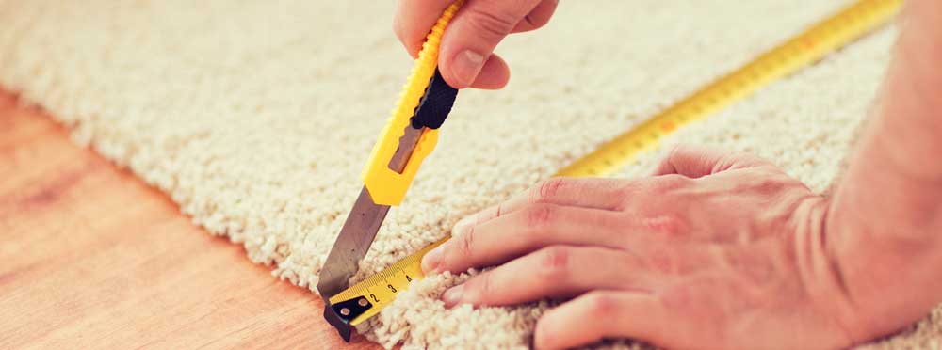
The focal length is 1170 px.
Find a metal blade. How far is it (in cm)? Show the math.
Position in the image: (361, 226)
Opposite edges: (323, 297), (414, 128)
Size in pixels = sqrt((414 - 323)^2 + (297 - 128)^2) = 192 px
Actual size ≈ 8.5 cm
Depth = focal length * actual size / size in pixels = 1170 * 8.5 / 192 = 51.8 cm
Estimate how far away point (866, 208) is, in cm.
43.5
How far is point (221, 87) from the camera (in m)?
0.692
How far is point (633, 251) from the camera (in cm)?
47.3
